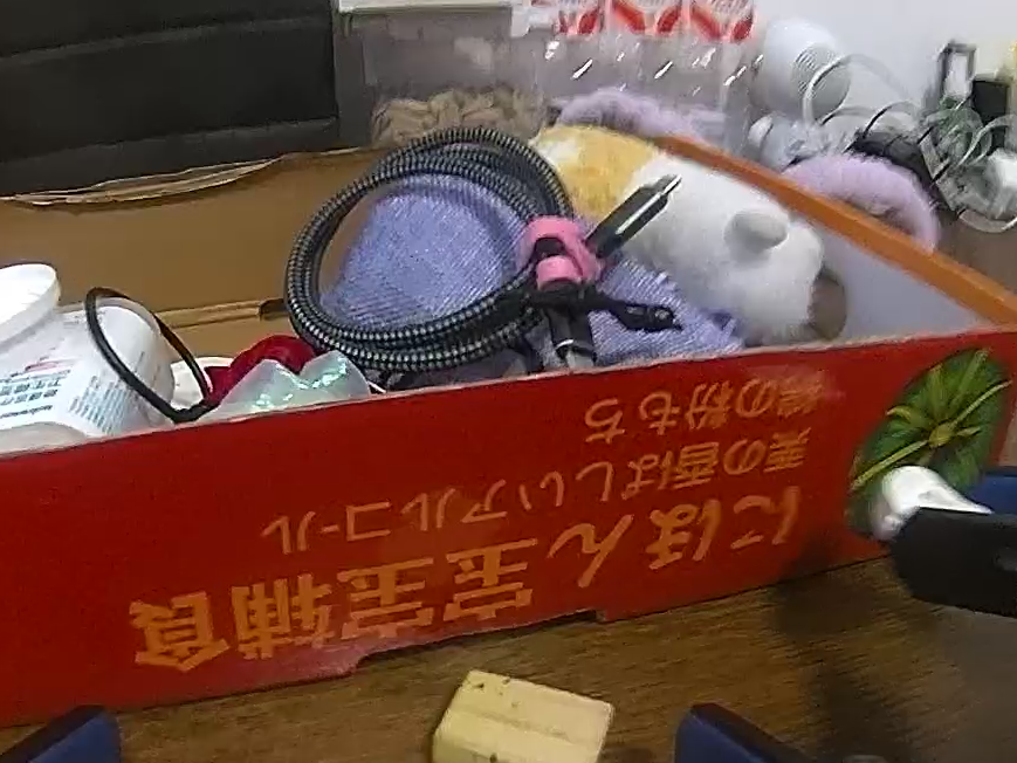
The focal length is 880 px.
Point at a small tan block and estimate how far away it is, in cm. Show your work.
Location: (522, 741)
Edge pixels: (441, 715), (598, 760)
Span in the image = sqrt((598 - 441)^2 + (760 - 715)^2) = 163 px
True span ≈ 3.1 cm
Distance from the camera = focal length * true span / span in the image = 880 * 3.1 / 163 = 16.7 cm
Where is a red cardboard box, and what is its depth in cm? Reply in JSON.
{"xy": [357, 583], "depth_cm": 17.1}
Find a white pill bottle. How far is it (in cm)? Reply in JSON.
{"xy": [18, 372], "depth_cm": 19.9}
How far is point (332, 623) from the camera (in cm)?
17.6
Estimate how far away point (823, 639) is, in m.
0.19
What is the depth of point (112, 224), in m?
0.33
